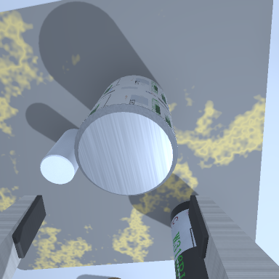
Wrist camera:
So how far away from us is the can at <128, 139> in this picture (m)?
0.157 m or so.
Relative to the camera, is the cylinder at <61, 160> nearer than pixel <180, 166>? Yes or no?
yes
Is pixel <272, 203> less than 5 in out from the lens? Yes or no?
no
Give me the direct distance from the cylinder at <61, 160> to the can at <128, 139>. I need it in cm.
9.3 cm
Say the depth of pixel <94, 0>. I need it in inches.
Depth: 8.6 in.
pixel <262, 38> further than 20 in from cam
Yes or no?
no
